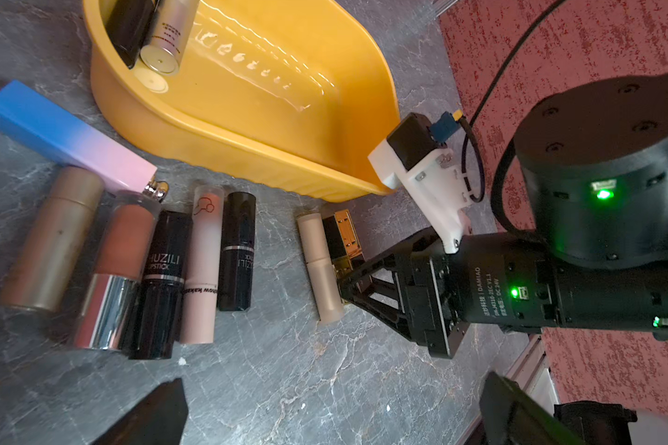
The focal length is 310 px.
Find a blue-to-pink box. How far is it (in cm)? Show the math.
Pixel: (64, 136)
Edge pixels: (56, 162), (82, 120)
Span in pixels = sqrt((82 - 56)^2 + (162 - 120)^2) = 49 px
Physical span ≈ 2.4 cm
Distance from the camera = focal length * physical span / span in pixels = 310 * 2.4 / 49 = 15.2 cm
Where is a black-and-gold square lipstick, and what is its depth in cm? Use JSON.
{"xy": [342, 237], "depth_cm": 27.3}
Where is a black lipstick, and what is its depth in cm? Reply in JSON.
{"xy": [135, 9], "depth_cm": 19.6}
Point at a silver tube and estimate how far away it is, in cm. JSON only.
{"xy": [173, 20], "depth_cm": 20.7}
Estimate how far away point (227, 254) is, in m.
0.205
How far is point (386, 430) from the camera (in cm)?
28.5
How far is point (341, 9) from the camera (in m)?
0.275
